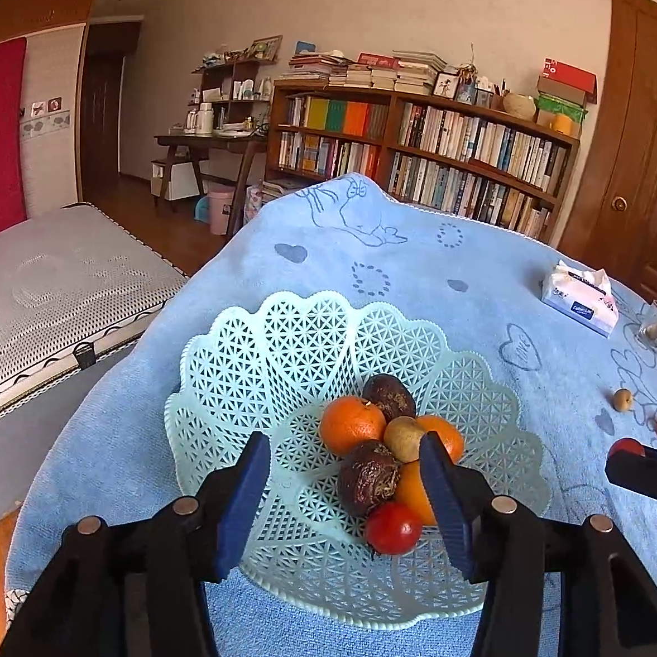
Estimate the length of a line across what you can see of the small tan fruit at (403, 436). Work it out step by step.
Real size: about 2.4 cm
Opposite edges: (397, 458), (409, 417)
Size in pixels = sqrt((409 - 397)^2 + (458 - 417)^2) = 43 px
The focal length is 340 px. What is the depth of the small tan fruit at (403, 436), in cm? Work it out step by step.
Depth = focal length * real size / size in pixels = 340 * 2.4 / 43 = 19.0 cm
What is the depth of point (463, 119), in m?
1.150
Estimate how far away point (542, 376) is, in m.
0.317
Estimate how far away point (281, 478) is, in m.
0.184
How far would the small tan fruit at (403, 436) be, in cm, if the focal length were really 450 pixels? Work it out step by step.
Depth = focal length * real size / size in pixels = 450 * 2.4 / 43 = 25.1 cm
